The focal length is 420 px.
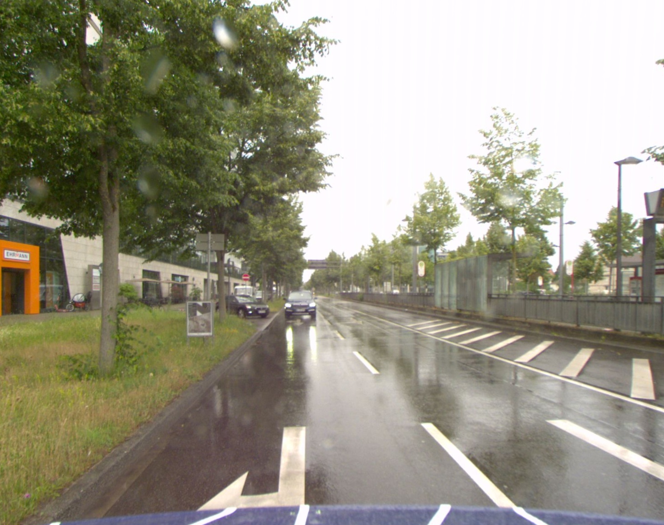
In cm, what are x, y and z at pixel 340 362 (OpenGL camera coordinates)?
(16, -241, -983)

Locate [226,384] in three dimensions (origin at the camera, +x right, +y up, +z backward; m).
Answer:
(-2.02, -2.30, -7.54)

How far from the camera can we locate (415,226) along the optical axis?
27.1 metres

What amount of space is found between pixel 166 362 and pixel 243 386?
79.5 inches

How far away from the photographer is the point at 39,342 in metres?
10.6

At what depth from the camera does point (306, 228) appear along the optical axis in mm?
36372

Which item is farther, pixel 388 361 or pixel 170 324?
pixel 170 324

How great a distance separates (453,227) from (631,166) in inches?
633

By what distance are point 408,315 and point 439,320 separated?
4875mm

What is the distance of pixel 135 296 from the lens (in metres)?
35.2

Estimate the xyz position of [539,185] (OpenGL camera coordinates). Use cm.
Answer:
(775, 284, -1667)

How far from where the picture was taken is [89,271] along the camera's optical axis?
29678mm

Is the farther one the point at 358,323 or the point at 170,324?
the point at 358,323

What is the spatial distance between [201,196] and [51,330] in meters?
7.87

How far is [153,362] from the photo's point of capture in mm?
6777

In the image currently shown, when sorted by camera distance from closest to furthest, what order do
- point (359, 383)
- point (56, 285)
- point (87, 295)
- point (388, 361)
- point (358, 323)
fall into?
point (359, 383) → point (388, 361) → point (358, 323) → point (87, 295) → point (56, 285)

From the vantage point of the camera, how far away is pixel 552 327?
45.2 ft

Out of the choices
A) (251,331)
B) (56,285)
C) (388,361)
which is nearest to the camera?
(388,361)

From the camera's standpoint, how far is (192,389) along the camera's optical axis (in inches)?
254

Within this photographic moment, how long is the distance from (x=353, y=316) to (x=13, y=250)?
1975cm

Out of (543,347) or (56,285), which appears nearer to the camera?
(543,347)

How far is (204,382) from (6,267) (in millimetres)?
20570

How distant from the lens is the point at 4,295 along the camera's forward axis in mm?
22695
